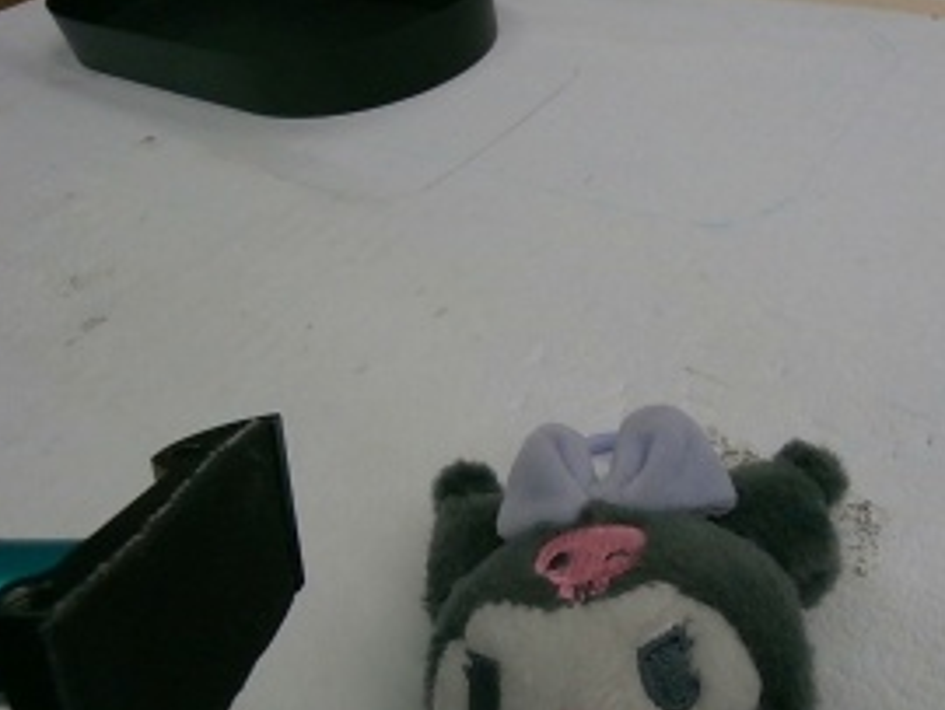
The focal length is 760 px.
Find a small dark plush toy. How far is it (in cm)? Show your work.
Location: (621, 585)
Edge pixels: (432, 619), (799, 619)
Size in pixels = 799 - 432 = 367 px
True size ≈ 5.9 cm
Distance from the camera = focal length * true size / size in pixels = 760 * 5.9 / 367 = 12.2 cm
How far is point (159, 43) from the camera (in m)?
0.377
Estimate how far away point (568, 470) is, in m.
0.142
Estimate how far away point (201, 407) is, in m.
0.230
